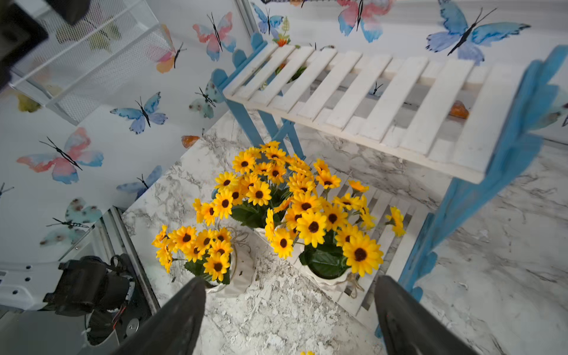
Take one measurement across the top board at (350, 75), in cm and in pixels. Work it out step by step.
Actual size ≈ 26.4 cm
Edge pixels: (265, 47), (503, 126)
Apparent size = √((503 - 265)² + (126 - 47)²) = 251 px
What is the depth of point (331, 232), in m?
0.26
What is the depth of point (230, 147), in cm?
62.9
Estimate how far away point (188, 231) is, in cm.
31.8
